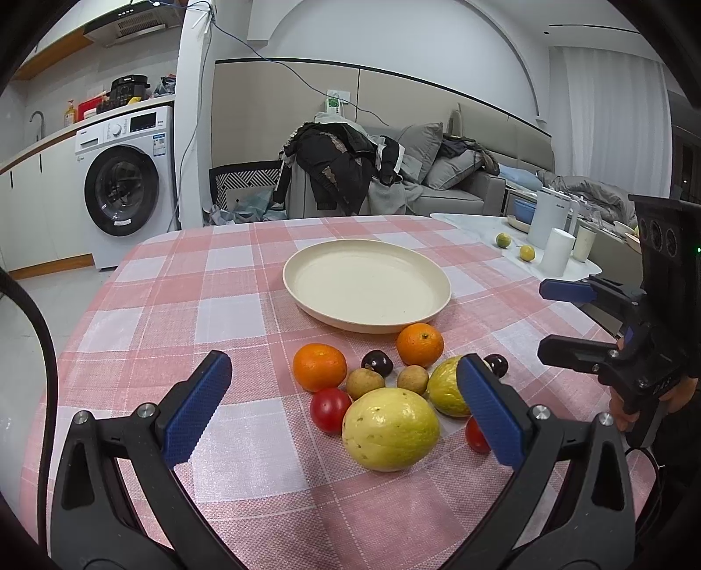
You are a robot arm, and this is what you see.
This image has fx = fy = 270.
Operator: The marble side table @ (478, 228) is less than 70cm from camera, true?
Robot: Nope
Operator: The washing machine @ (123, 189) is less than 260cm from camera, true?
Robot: Yep
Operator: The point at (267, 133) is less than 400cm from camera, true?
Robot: Yep
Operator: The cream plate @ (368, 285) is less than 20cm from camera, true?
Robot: Nope
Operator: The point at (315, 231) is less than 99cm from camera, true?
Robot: Yep
